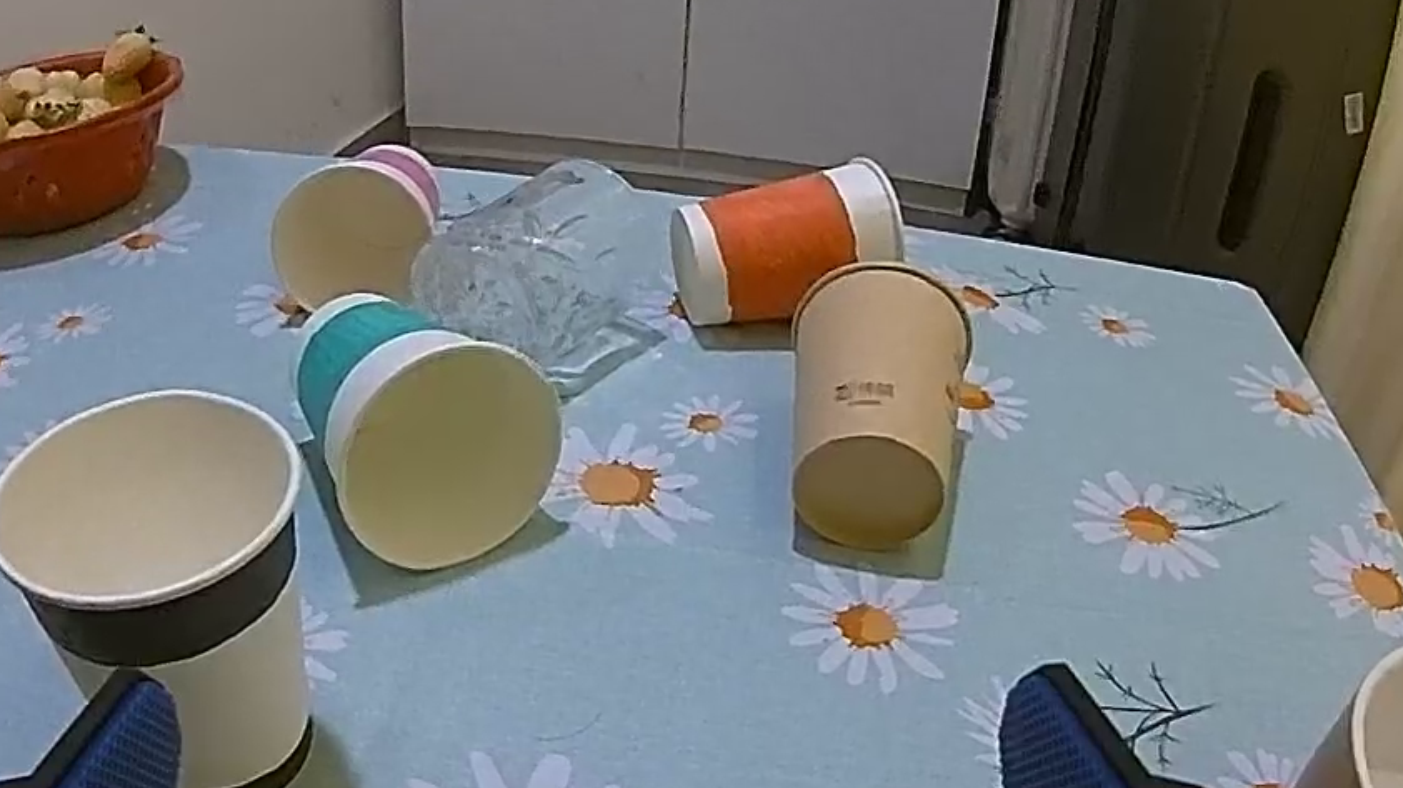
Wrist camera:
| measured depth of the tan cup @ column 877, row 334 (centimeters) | 34.3 |
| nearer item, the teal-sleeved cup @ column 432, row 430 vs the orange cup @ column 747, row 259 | teal-sleeved cup |
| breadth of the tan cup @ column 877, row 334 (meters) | 0.055 |
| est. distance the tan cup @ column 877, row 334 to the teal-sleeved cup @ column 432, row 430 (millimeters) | 154 |
